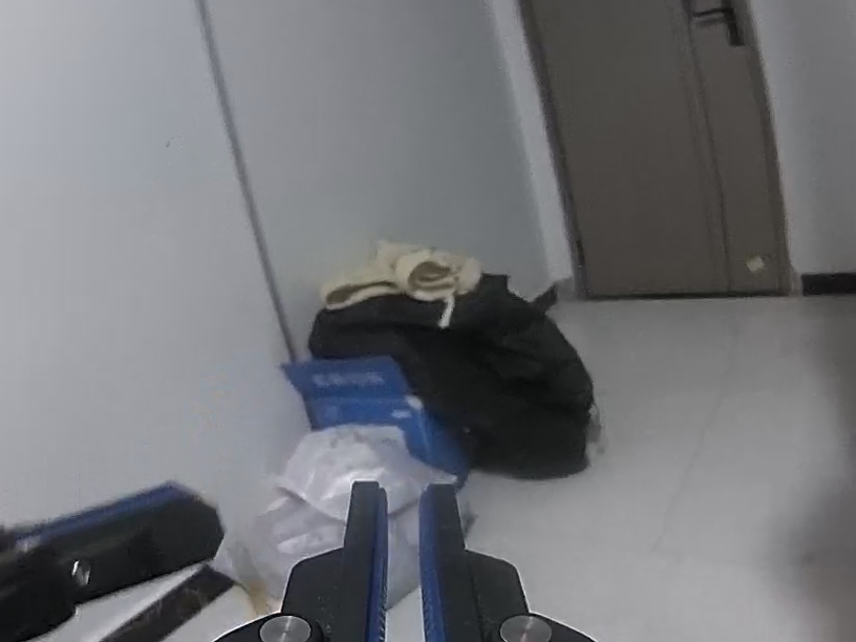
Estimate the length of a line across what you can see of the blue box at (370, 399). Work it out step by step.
Real size ≈ 34.9 cm
Opposite edges: (283, 368), (442, 425)
Apparent size = √((442 - 283)² + (425 - 368)²) = 169 px
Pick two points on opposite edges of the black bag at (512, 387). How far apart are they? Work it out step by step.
Real size ≈ 51.2 cm
Opposite edges: (381, 297), (586, 439)
Apparent size = √((586 - 381)² + (439 - 297)²) = 249 px
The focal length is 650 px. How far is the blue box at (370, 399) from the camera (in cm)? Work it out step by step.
Depth = focal length × real size / apparent size = 650 × 34.9 / 169 = 134.2 cm
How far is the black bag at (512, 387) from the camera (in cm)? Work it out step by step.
Depth = focal length × real size / apparent size = 650 × 51.2 / 249 = 133.7 cm
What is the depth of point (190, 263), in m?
1.167
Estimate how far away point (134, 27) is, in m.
1.042
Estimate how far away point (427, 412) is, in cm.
125.0
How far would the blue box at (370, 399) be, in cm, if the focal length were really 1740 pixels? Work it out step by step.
Depth = focal length × real size / apparent size = 1740 × 34.9 / 169 = 359.3 cm
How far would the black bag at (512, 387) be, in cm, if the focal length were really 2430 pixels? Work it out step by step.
Depth = focal length × real size / apparent size = 2430 × 51.2 / 249 = 499.7 cm
